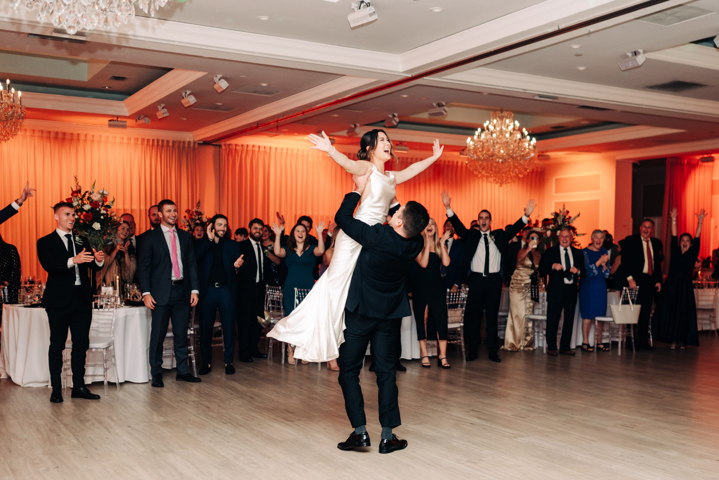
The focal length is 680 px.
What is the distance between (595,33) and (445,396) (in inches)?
147

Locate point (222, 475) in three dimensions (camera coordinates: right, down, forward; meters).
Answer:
(-0.85, 1.46, 4.25)

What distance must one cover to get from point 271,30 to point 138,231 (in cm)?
706

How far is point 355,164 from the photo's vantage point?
14.8 feet

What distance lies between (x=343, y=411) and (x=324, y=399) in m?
0.48

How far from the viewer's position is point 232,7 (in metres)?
6.04

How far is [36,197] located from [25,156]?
28.0 inches

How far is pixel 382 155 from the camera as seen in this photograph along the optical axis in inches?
187

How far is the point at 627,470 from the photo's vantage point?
173 inches

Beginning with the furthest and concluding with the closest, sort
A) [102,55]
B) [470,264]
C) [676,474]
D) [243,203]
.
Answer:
[243,203] > [470,264] > [102,55] > [676,474]

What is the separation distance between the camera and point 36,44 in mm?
6981

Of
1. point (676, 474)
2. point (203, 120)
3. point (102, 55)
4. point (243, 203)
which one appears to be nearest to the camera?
point (676, 474)

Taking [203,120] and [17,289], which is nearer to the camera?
[17,289]

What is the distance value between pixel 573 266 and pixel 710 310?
4484 millimetres

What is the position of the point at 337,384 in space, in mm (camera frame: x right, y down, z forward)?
(-219, 1462, 6876)

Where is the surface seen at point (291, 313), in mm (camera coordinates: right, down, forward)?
(-473, 513, 4755)

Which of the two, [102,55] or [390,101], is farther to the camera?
[390,101]

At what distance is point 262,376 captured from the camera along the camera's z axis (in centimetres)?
732

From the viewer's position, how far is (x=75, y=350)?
6182 millimetres

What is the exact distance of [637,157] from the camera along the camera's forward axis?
14.4m

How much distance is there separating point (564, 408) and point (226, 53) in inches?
185

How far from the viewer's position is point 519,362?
8.30 metres

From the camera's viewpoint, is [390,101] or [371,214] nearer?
[371,214]
